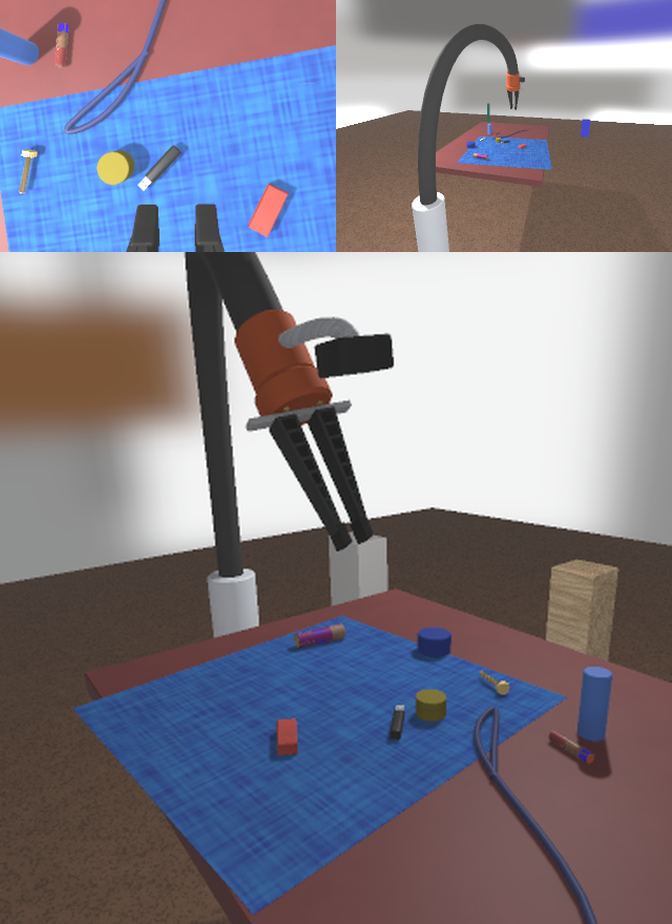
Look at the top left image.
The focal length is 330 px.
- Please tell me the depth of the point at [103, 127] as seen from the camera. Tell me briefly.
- Close to 35.0 cm.
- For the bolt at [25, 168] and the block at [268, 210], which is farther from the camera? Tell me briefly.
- The bolt is the farther one.
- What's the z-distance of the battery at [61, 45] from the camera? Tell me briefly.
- It's roughly 34.8 cm from the lens.
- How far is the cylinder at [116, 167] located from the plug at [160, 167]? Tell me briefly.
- They're about 4.2 cm apart.
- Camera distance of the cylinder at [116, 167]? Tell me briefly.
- The depth is 32.5 cm.
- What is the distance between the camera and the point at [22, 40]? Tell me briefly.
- 33.6 cm or so.
